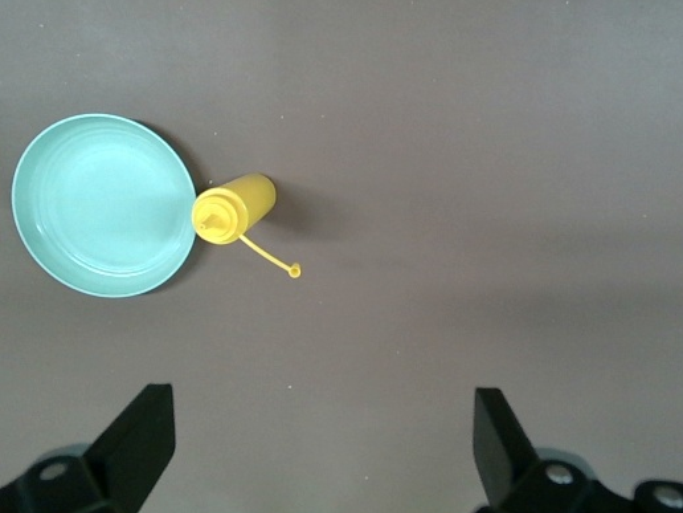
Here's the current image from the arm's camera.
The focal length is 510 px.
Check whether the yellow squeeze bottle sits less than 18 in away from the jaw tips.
yes
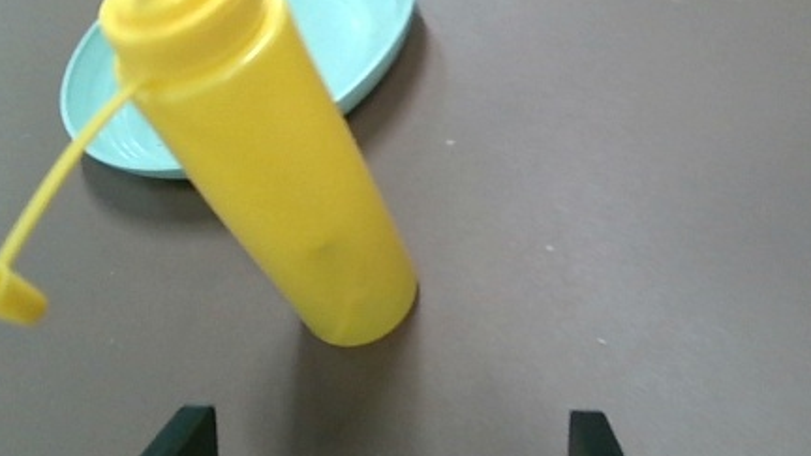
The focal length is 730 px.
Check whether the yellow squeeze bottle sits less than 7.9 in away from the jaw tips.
yes
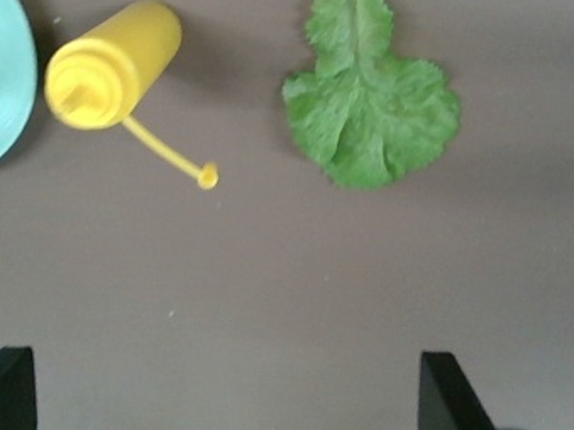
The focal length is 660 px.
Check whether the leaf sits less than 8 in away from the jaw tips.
no
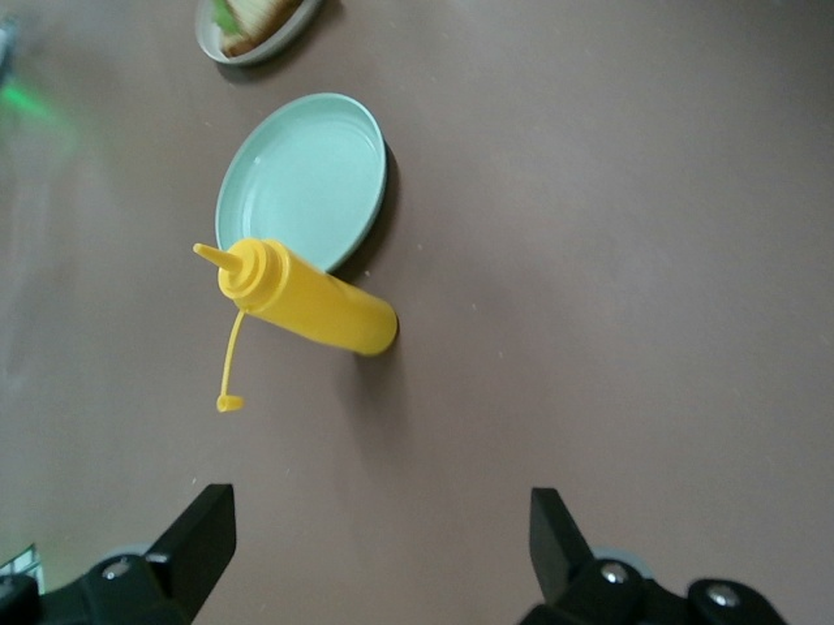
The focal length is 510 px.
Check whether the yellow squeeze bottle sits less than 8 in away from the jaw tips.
yes
